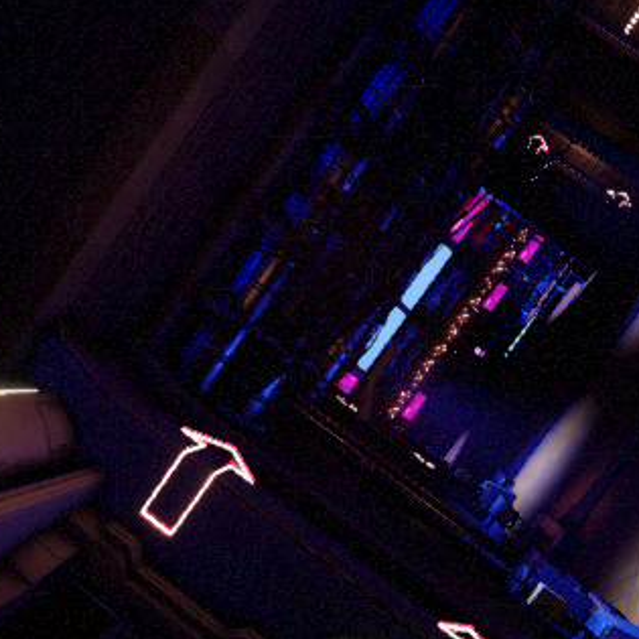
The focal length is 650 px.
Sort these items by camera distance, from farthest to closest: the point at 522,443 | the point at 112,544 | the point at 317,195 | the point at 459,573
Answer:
the point at 522,443 → the point at 459,573 → the point at 317,195 → the point at 112,544

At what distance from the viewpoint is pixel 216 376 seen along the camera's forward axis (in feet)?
36.3

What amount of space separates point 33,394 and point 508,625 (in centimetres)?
915

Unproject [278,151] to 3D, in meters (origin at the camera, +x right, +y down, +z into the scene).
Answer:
(-0.60, -2.43, 9.95)

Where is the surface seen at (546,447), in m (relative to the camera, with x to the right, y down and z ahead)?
(8.13, 4.69, 22.81)

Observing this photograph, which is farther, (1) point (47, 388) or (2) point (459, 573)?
(2) point (459, 573)

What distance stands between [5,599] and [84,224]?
3.79 meters

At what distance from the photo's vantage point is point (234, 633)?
6.55m

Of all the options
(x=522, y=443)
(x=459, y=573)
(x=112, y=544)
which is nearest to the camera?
(x=112, y=544)

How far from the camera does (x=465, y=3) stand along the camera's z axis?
11.0 meters

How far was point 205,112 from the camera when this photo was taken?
7.73 meters

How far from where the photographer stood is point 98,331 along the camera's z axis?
8.69 m

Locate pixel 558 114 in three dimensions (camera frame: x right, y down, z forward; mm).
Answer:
(8644, -7228, 24215)

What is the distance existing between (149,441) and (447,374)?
166ft

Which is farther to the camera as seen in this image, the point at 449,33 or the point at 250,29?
the point at 449,33

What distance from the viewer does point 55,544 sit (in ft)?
20.8

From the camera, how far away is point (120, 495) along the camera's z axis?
7142mm

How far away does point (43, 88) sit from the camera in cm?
747

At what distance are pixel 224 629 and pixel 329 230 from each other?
7257 millimetres

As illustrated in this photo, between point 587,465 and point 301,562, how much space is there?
13579 mm

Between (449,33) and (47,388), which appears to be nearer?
(47,388)

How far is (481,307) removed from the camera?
5587cm

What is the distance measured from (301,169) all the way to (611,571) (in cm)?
986
